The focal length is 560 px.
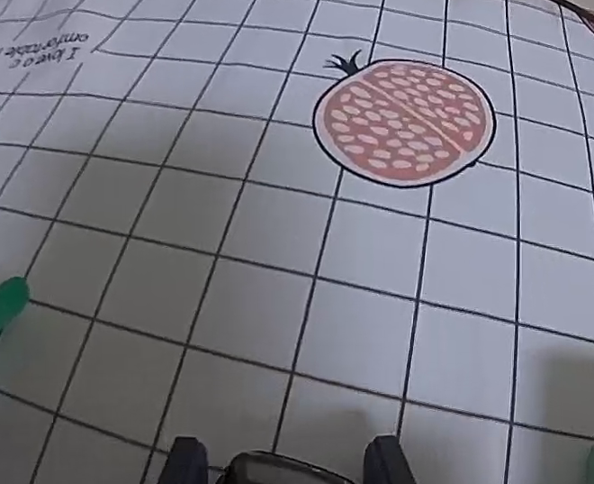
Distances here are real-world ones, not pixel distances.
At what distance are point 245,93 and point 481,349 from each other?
125 millimetres

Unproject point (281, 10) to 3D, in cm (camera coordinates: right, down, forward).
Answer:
(-0.6, -10.6, 23.7)

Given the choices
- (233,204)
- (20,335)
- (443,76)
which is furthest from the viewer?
(443,76)

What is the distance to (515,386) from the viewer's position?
13.5cm

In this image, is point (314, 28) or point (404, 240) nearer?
point (404, 240)

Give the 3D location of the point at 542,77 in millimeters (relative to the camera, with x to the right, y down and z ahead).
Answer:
(102, -71, 210)

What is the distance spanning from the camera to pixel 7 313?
14.3 cm

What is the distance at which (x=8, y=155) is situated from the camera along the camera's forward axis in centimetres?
19.0

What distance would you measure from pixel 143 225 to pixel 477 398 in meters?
0.11

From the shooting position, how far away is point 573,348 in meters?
0.14

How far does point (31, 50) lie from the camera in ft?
0.76

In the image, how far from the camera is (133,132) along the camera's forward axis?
0.19 metres

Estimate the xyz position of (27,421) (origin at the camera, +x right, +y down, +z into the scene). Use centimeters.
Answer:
(-7.3, 4.7, 13.1)

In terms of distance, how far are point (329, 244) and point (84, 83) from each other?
5.07 inches

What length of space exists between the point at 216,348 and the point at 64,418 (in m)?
0.05

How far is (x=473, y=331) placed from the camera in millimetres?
145

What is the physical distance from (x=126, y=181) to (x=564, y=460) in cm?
15.8

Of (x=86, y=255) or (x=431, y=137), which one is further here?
(x=431, y=137)

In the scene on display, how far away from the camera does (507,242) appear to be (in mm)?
162

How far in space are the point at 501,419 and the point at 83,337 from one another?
11.6 cm

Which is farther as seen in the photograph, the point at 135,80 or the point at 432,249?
the point at 135,80

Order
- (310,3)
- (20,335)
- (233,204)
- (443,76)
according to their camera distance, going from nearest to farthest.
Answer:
(20,335) < (233,204) < (443,76) < (310,3)

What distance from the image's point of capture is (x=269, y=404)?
0.13m
